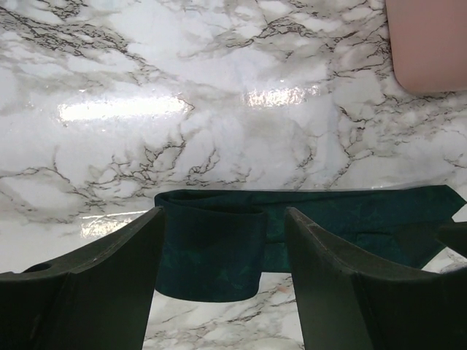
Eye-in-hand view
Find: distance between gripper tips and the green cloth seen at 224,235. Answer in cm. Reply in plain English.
3.9cm in a straight line.
